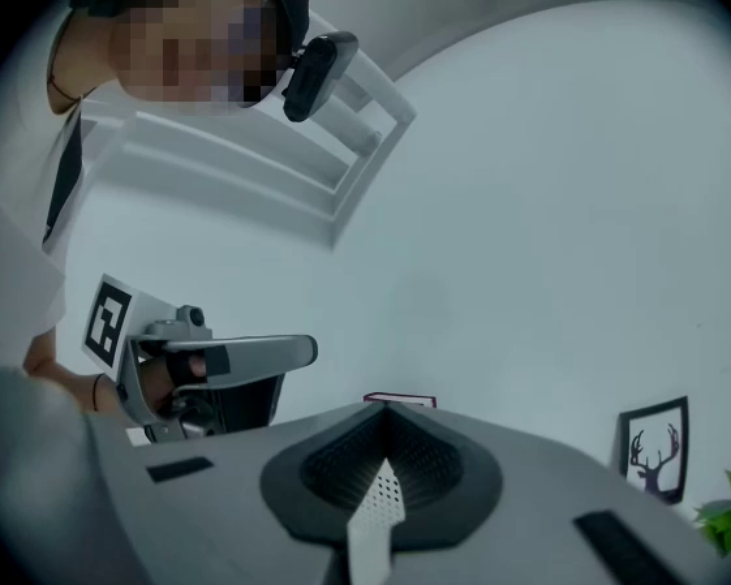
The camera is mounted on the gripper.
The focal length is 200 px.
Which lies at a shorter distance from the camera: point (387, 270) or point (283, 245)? point (387, 270)
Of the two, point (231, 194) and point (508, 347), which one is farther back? point (231, 194)
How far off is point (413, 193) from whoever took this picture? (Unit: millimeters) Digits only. 528
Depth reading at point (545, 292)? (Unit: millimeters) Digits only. 274
